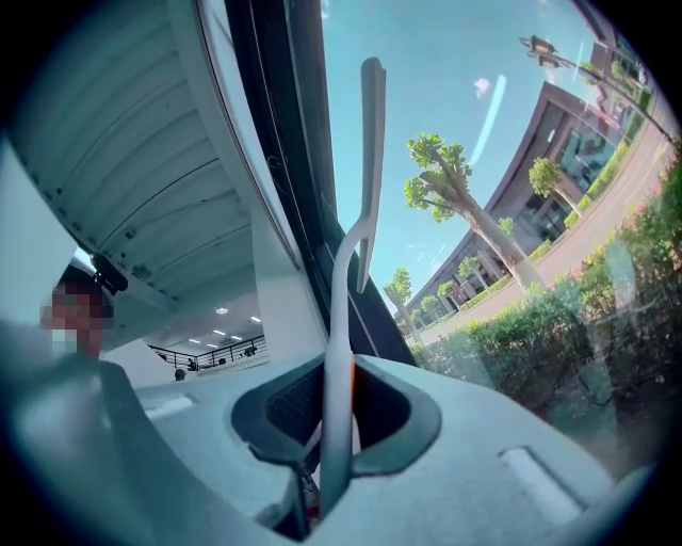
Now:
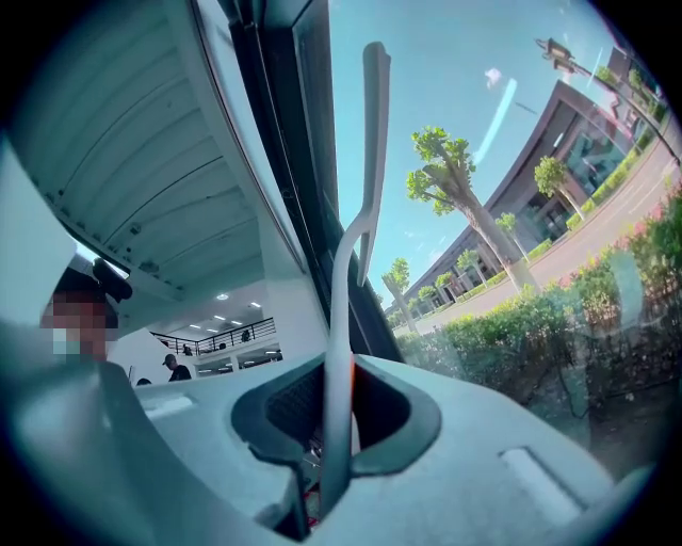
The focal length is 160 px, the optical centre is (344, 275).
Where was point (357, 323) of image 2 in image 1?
[360, 324]
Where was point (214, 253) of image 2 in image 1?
[209, 261]
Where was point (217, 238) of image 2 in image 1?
[212, 245]
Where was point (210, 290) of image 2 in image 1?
[205, 301]
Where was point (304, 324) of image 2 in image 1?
[296, 328]
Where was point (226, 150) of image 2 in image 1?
[223, 152]
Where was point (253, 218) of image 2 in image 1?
[248, 224]
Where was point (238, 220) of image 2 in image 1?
[233, 226]
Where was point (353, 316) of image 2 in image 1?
[355, 316]
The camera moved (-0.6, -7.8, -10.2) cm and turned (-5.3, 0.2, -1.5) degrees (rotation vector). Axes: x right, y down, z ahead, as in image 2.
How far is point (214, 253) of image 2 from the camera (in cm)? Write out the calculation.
In image 1: (209, 261)
Lens distortion: too large to triangulate
Depth ≈ 161.4 cm
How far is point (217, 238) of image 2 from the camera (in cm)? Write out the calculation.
In image 1: (212, 245)
Lens distortion: too large to triangulate
Depth ≈ 147.4 cm
